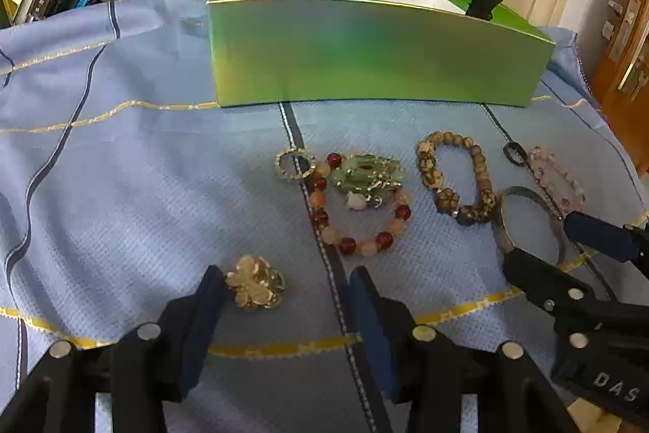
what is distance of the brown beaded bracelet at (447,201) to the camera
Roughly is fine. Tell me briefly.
Maybe 149 mm.
